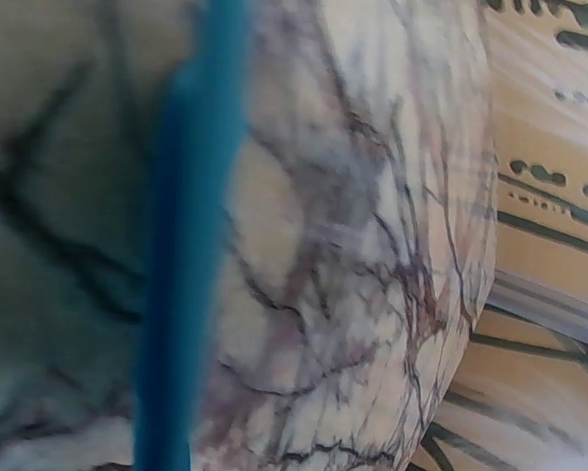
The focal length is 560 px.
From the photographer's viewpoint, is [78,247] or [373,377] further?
[373,377]

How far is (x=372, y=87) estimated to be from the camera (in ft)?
0.76

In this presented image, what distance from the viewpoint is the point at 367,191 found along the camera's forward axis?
0.25 meters

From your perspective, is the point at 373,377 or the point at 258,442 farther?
the point at 373,377

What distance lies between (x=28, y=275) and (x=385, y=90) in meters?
0.18

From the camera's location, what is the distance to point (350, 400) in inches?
12.28

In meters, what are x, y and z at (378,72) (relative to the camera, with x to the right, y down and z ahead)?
(0.040, -0.071, 0.235)

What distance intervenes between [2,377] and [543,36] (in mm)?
449

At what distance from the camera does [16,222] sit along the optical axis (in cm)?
10.5

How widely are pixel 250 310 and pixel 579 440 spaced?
22.39 inches

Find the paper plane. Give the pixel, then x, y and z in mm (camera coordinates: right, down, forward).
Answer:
(186,257), at (-31, 6, 157)

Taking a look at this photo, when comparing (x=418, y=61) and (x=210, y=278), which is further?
(x=418, y=61)

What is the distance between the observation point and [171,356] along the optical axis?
0.530ft

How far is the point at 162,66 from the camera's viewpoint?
13.0 cm

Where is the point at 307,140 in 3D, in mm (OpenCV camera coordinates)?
(5, -33, 196)

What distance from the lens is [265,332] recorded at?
204mm

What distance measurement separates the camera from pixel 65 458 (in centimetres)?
13.3

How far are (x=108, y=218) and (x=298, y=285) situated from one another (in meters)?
0.10
